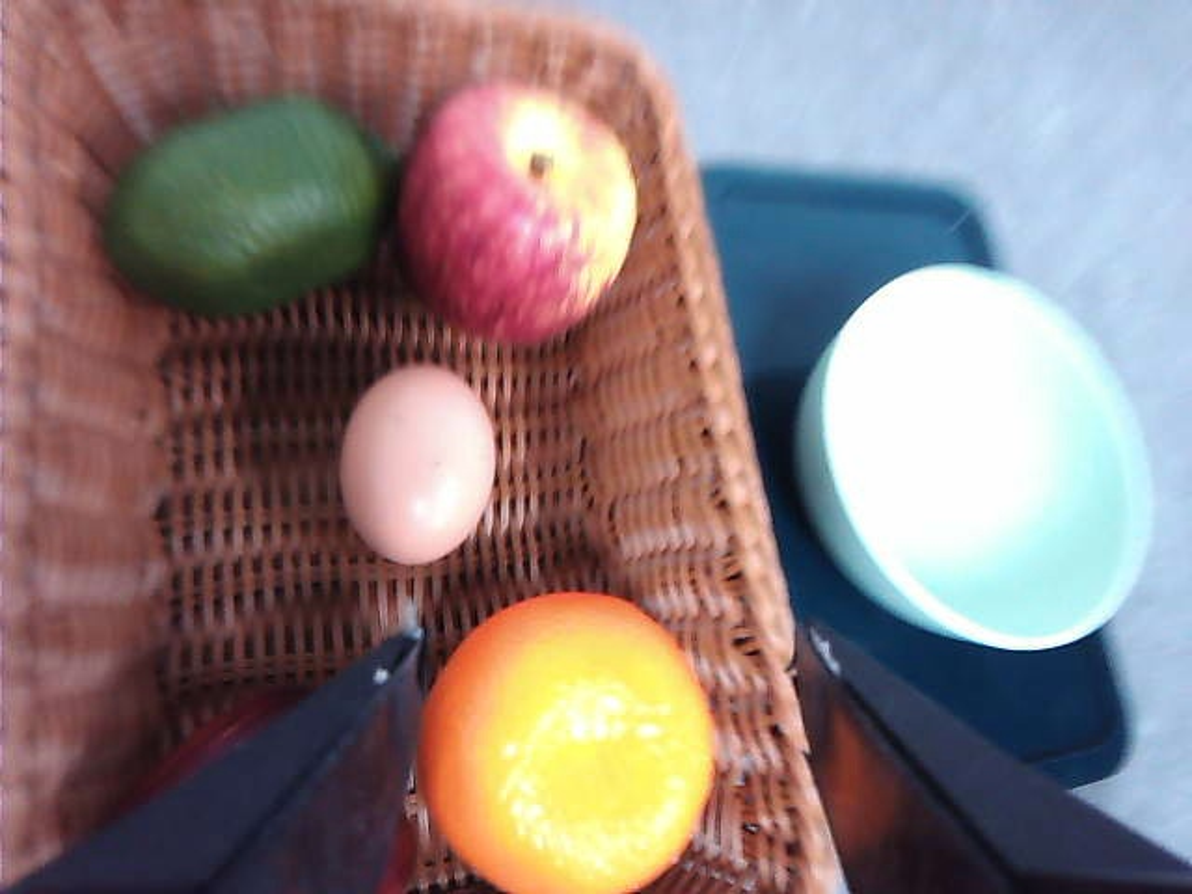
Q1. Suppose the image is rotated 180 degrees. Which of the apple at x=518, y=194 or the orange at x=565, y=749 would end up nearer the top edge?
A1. The orange.

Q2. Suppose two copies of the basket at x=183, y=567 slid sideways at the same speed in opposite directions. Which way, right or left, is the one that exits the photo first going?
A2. Left.

